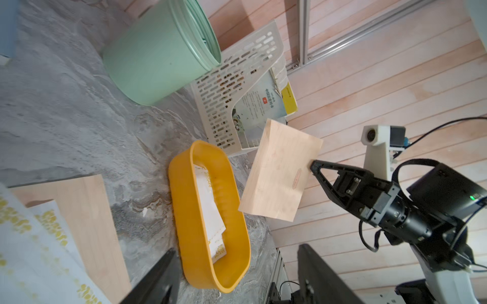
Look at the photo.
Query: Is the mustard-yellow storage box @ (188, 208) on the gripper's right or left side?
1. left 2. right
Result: 1
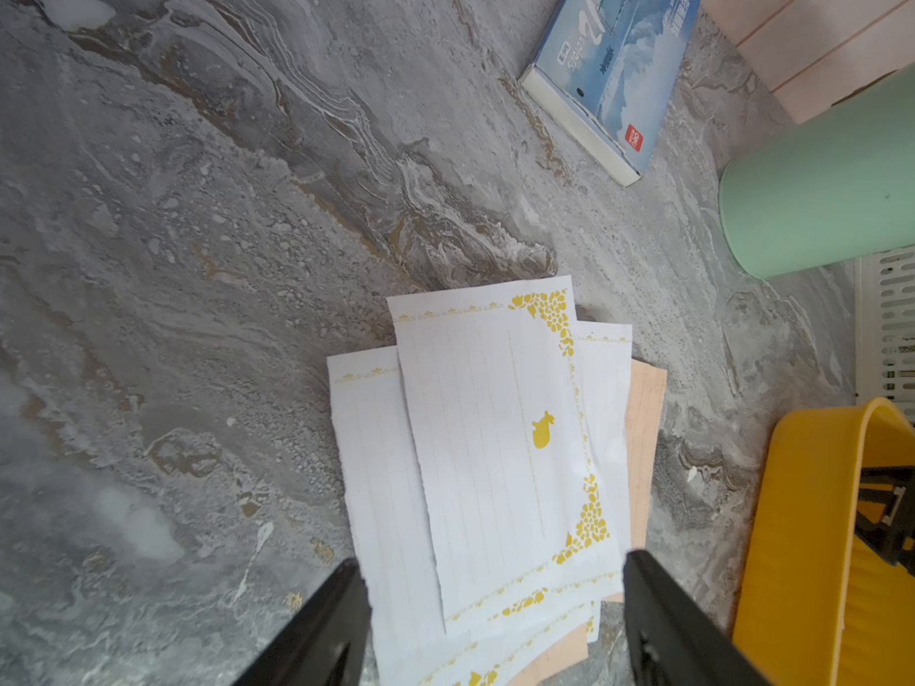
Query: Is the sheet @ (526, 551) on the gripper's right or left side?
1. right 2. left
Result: 1
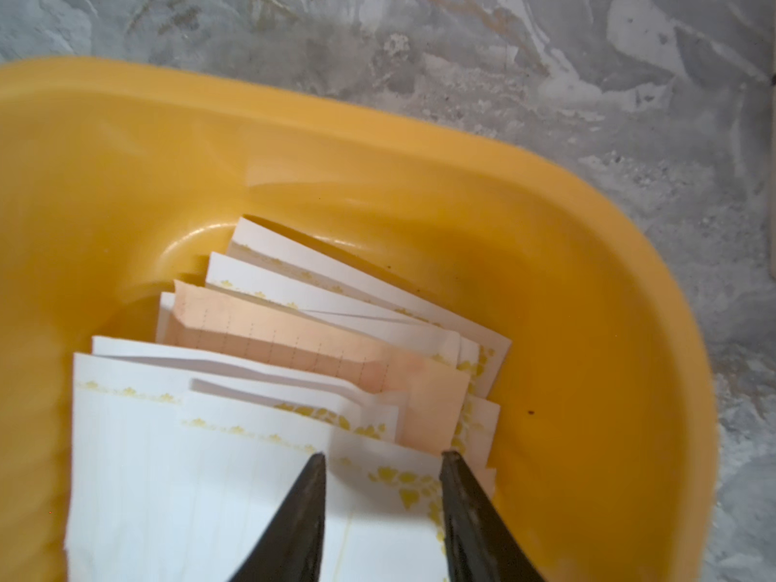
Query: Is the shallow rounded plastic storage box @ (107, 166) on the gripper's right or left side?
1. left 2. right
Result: 1
